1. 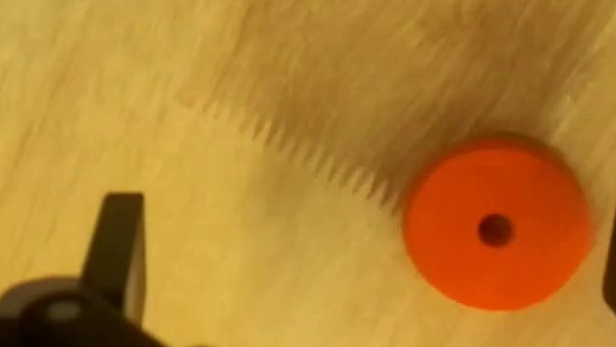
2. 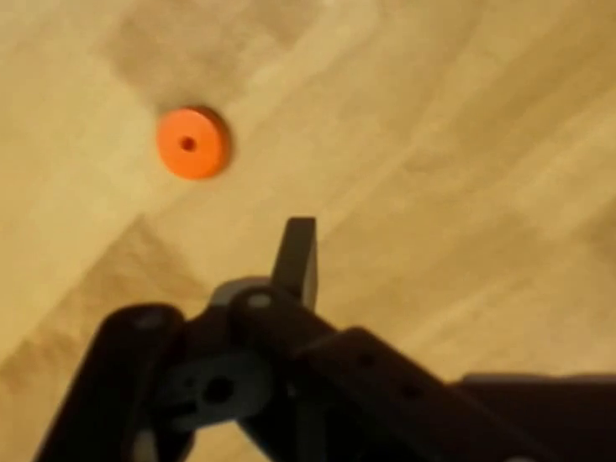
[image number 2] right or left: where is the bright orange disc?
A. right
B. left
B

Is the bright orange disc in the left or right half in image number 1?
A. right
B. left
A

